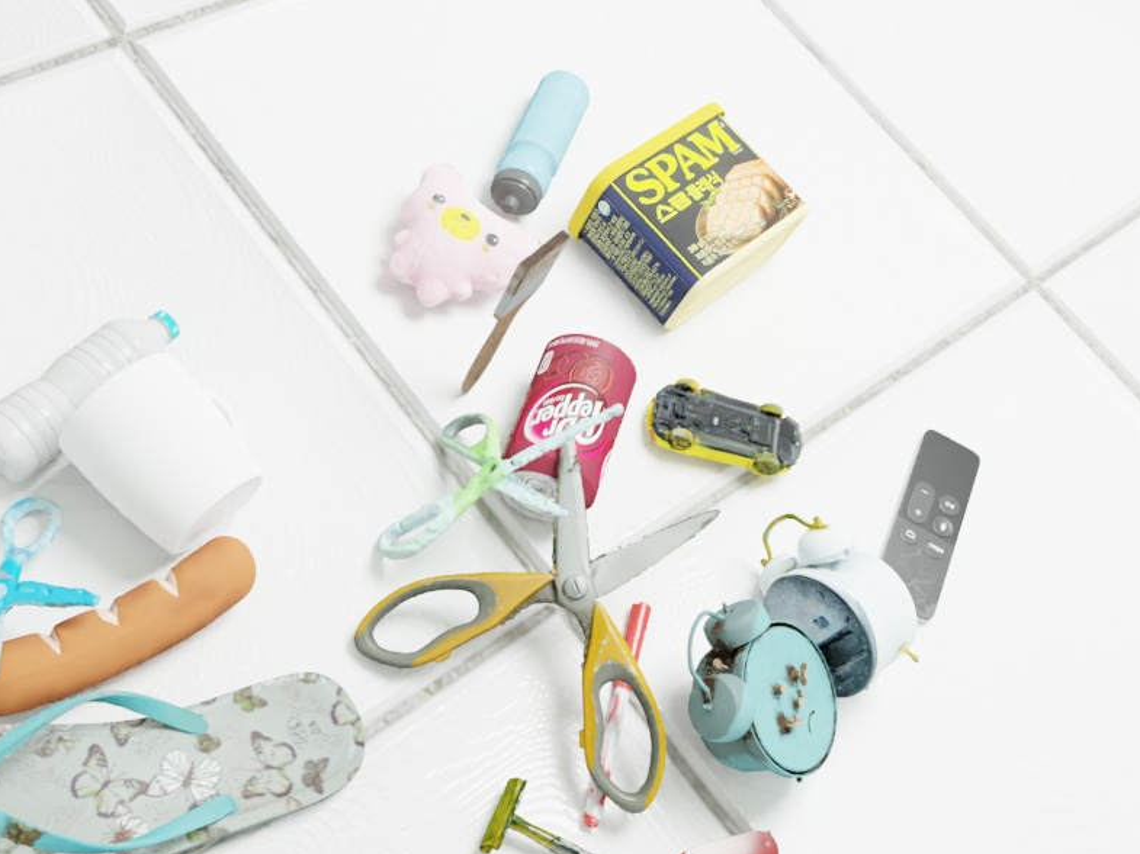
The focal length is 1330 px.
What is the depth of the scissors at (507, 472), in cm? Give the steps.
Edge pixels: (378, 552), (623, 407)
Real size parallel to the image plane ≈ 16.5 cm
Size in the image = √((623 − 378)² + (552 − 407)²) = 285 px
Distance = focal length × real size / size in the image = 1330 × 16.5 / 285 = 77.0 cm
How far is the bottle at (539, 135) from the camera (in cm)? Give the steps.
Edge pixels: (574, 73), (503, 214)
Real size parallel to the image plane ≈ 11.3 cm
Size in the image = √((574 − 503)² + (214 − 73)²) = 158 px
Distance = focal length × real size / size in the image = 1330 × 11.3 / 158 = 95.1 cm
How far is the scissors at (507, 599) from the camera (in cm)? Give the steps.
Edge pixels: (364, 615), (659, 790)
Real size parallel to the image plane ≈ 19.6 cm
Size in the image = √((659 − 364)² + (790 − 615)²) = 343 px
Distance = focal length × real size / size in the image = 1330 × 19.6 / 343 = 76.0 cm
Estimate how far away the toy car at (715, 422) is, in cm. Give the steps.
Edge pixels: (650, 407), (800, 451)
Real size parallel to the image plane ≈ 10.4 cm
Size in the image = √((800 − 650)² + (451 − 407)²) = 156 px
Distance = focal length × real size / size in the image = 1330 × 10.4 / 156 = 88.7 cm
